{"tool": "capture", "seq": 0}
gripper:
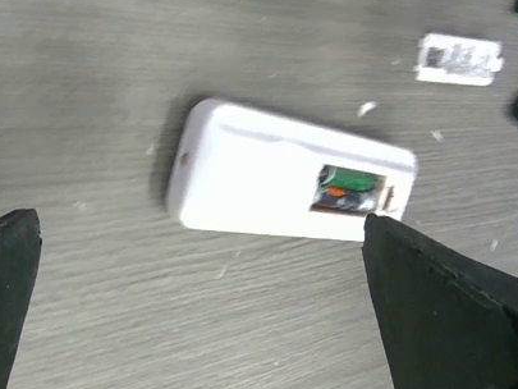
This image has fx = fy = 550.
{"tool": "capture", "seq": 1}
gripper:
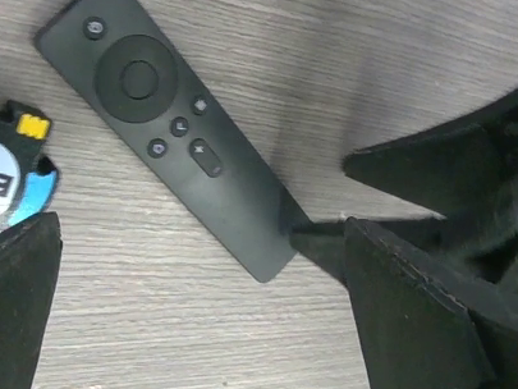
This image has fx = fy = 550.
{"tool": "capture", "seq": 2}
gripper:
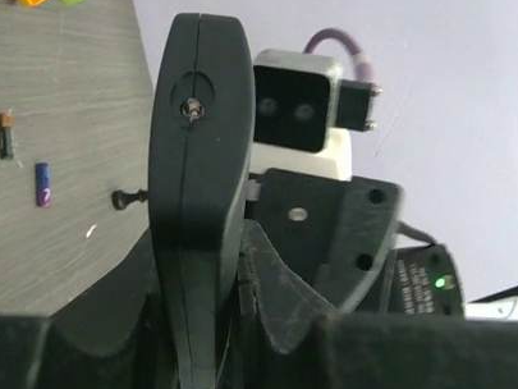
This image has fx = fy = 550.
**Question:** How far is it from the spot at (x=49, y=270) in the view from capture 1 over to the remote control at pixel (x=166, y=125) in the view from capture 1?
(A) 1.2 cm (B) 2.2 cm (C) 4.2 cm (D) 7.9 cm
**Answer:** (D)

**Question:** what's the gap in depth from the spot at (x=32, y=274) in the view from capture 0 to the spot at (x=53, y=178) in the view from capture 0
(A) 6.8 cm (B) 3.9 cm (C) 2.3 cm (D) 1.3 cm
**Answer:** (B)

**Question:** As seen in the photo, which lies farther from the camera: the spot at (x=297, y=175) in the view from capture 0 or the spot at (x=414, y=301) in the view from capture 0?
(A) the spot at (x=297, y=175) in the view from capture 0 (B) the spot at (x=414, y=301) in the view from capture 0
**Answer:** (A)

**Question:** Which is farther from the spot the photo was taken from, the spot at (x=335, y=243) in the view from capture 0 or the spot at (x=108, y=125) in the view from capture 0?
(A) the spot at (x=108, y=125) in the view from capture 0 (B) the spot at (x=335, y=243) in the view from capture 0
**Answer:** (B)

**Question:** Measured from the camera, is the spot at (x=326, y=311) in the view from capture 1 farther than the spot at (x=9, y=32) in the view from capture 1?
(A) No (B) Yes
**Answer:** (B)

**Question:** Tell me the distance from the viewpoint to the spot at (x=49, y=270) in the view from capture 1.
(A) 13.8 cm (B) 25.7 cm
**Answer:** (A)

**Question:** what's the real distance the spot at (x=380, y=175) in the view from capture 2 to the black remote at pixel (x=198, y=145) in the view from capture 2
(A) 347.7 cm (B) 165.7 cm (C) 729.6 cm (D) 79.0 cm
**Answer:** (D)

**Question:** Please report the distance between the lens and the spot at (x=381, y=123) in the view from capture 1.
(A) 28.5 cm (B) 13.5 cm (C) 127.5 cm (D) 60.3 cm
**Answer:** (A)

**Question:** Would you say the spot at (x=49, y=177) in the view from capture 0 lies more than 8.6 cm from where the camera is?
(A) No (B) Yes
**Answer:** (B)

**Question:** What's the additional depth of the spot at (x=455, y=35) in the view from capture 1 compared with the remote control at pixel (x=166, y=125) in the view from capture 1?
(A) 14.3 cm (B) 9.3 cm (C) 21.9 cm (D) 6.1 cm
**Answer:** (B)

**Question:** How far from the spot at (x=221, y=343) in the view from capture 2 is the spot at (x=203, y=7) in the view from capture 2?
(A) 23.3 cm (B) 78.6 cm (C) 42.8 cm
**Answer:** (B)

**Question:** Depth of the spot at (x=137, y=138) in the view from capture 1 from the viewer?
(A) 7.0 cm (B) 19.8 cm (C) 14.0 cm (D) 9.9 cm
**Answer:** (B)

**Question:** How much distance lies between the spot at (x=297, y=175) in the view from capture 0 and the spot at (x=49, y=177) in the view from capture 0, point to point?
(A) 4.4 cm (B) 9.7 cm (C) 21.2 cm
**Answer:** (B)

